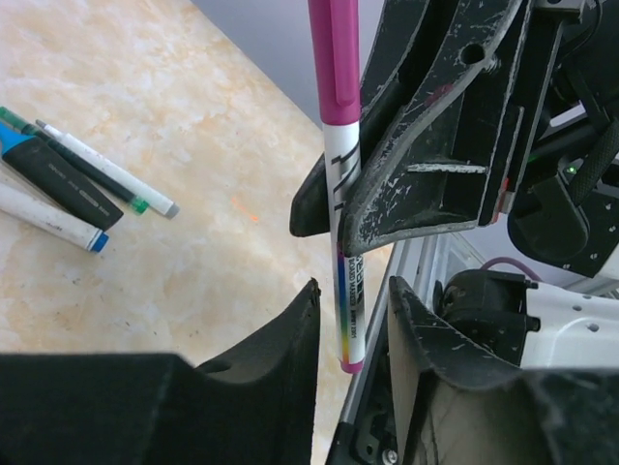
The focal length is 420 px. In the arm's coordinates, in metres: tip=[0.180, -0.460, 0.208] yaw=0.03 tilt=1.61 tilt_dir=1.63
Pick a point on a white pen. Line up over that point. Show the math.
White pen: pixel (143, 191)
Spot straight below the gripper: (156, 427)
Gap right in the picture ≈ -0.068 m
Gap up in the picture ≈ 0.154 m
Picture right, in the arm's axes = (cos(yaw), sin(yaw)) = (cos(0.03), sin(0.03)) = (1.000, 0.030)
Picture up, in the arm's axes = (-sin(yaw), cos(yaw)) = (-0.030, 1.000)
Move = gap right × picture right + gap up × picture up = -0.068 × (1.000, 0.030) + 0.154 × (-0.030, 1.000) = (-0.073, 0.152) m
Goal = tip + move = (0.180, -0.460) + (-0.073, 0.152) = (0.107, -0.308) m
Length of the move = √((-0.073)² + 0.152²) = 0.169 m
Lined up already (within 0.02 m)? 0.169 ≥ 0.02, so no
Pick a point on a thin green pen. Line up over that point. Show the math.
Thin green pen: pixel (1, 111)
Spot straight below the gripper: (156, 427)
Gap right in the picture ≈ -0.167 m
Gap up in the picture ≈ 0.161 m
Picture right, in the arm's axes = (cos(yaw), sin(yaw)) = (cos(0.03), sin(0.03)) = (1.000, 0.030)
Picture up, in the arm's axes = (-sin(yaw), cos(yaw)) = (-0.030, 1.000)
Move = gap right × picture right + gap up × picture up = -0.167 × (1.000, 0.030) + 0.161 × (-0.030, 1.000) = (-0.172, 0.156) m
Goal = tip + move = (0.180, -0.460) + (-0.172, 0.156) = (0.008, -0.304) m
Length of the move = √((-0.172)² + 0.156²) = 0.232 m
Lined up already (within 0.02 m)? 0.232 ≥ 0.02, so no
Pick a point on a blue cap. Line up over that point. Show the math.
Blue cap: pixel (10, 138)
Spot straight below the gripper: (156, 427)
Gap right in the picture ≈ -0.152 m
Gap up in the picture ≈ 0.141 m
Picture right, in the arm's axes = (cos(yaw), sin(yaw)) = (cos(0.03), sin(0.03)) = (1.000, 0.030)
Picture up, in the arm's axes = (-sin(yaw), cos(yaw)) = (-0.030, 1.000)
Move = gap right × picture right + gap up × picture up = -0.152 × (1.000, 0.030) + 0.141 × (-0.030, 1.000) = (-0.156, 0.136) m
Goal = tip + move = (0.180, -0.460) + (-0.156, 0.136) = (0.024, -0.324) m
Length of the move = √((-0.156)² + 0.136²) = 0.207 m
Lined up already (within 0.02 m)? 0.207 ≥ 0.02, so no
